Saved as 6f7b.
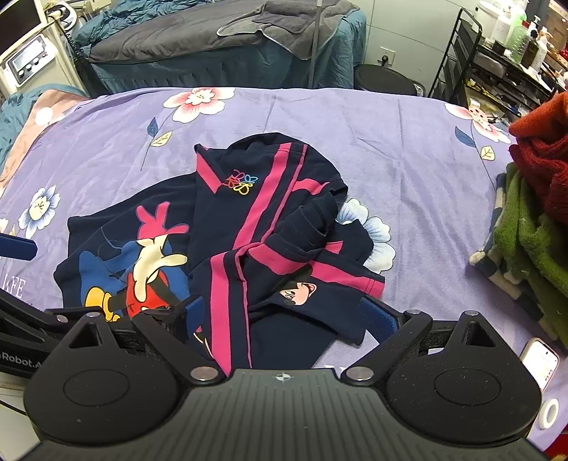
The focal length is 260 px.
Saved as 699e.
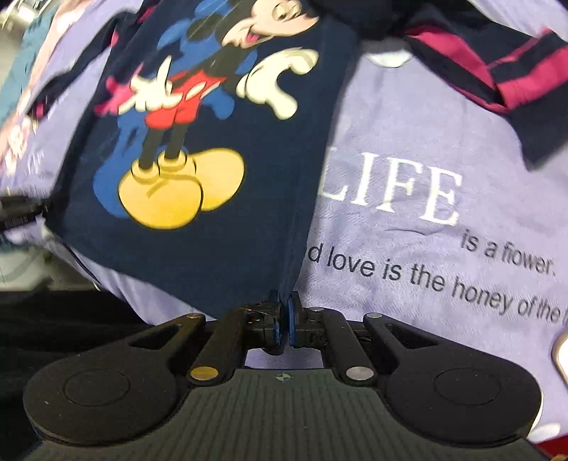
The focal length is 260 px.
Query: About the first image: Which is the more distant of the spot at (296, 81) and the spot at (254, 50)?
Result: spot at (296, 81)
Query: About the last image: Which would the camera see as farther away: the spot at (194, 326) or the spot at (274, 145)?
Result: spot at (274, 145)
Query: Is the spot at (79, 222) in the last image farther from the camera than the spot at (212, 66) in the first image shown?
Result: nope
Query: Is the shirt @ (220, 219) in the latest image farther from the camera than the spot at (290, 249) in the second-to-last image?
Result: nope
